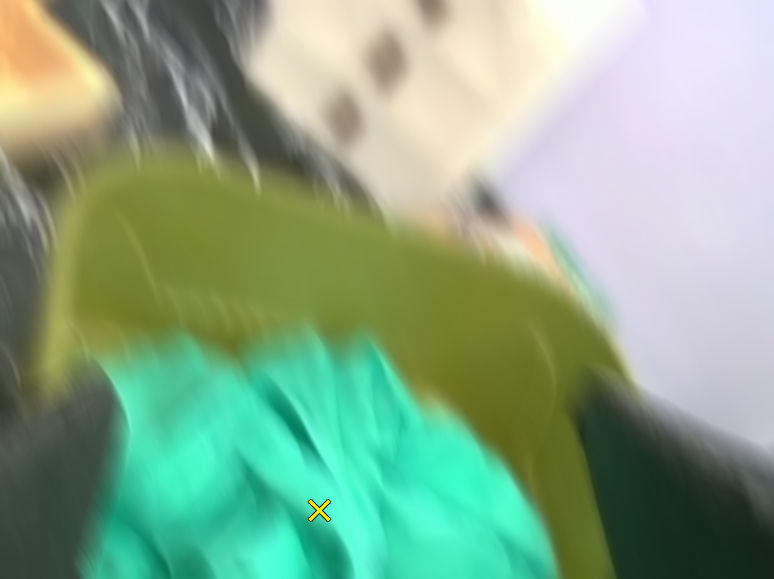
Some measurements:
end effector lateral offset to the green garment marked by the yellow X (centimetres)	1.9 left
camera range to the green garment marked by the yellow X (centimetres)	37.9
